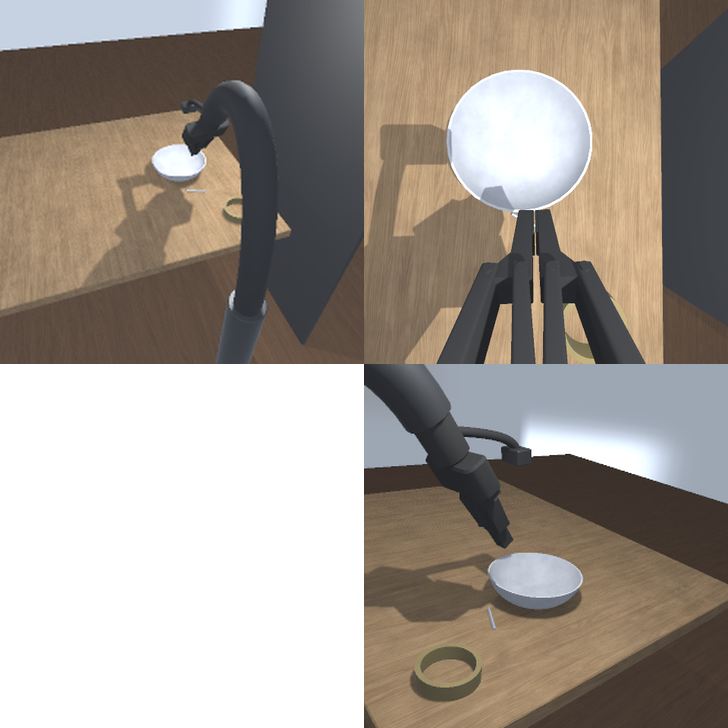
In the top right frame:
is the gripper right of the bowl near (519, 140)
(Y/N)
Y
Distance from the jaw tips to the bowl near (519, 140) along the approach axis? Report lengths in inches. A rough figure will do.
7 in.
